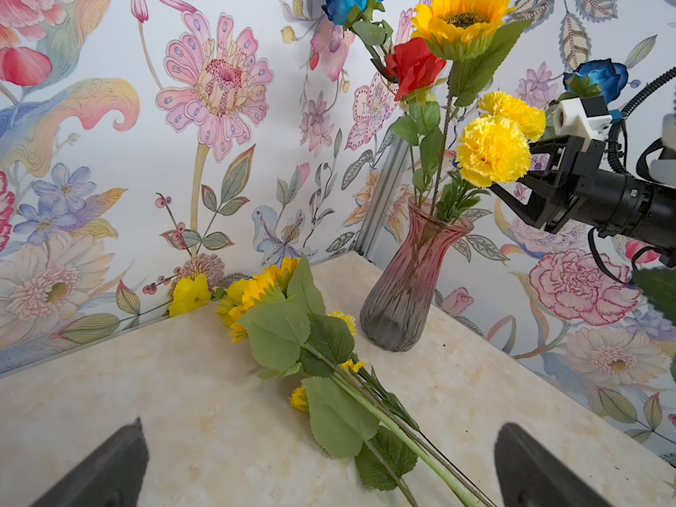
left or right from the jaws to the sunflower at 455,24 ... right
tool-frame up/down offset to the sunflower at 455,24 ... up 4 inches
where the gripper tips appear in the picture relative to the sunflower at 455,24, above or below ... below
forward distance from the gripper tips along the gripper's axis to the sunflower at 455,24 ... 12 inches
